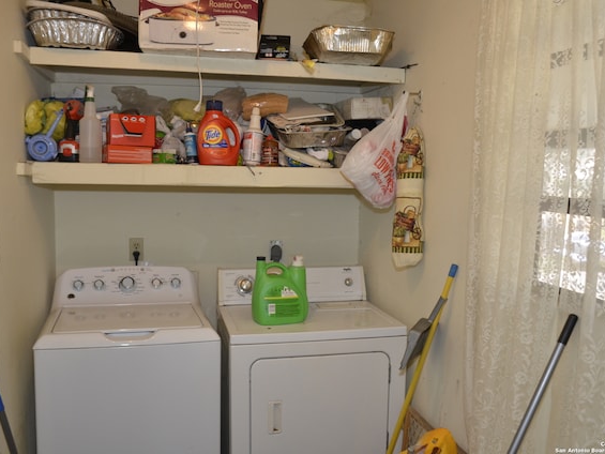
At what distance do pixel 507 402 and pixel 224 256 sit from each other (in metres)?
1.52

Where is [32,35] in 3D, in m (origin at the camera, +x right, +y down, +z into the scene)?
(-0.98, -0.70, 1.93)

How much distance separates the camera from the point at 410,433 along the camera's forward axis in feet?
6.68

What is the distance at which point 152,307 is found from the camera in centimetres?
217

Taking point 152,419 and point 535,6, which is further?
point 152,419

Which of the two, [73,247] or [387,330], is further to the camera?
[73,247]

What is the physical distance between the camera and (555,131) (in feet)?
3.91

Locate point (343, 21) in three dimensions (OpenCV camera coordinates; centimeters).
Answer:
(20, -100, 259)

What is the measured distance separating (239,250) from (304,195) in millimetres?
416

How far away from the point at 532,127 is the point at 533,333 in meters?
0.48

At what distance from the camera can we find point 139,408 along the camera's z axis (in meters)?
1.79

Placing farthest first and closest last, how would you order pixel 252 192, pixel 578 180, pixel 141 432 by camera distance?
pixel 252 192, pixel 141 432, pixel 578 180

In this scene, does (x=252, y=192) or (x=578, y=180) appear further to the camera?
(x=252, y=192)

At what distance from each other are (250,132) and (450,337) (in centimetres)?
106

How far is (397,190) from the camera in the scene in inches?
78.4

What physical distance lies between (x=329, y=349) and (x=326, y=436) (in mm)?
323

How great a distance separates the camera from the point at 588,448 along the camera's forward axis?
3.53 feet

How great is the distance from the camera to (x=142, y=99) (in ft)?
7.44

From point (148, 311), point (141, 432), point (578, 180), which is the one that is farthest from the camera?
point (148, 311)

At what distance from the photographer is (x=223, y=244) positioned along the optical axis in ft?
8.25

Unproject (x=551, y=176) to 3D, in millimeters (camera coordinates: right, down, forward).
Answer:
(560, -114, 1188)

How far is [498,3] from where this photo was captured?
1.38 m

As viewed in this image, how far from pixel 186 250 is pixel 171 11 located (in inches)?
42.0
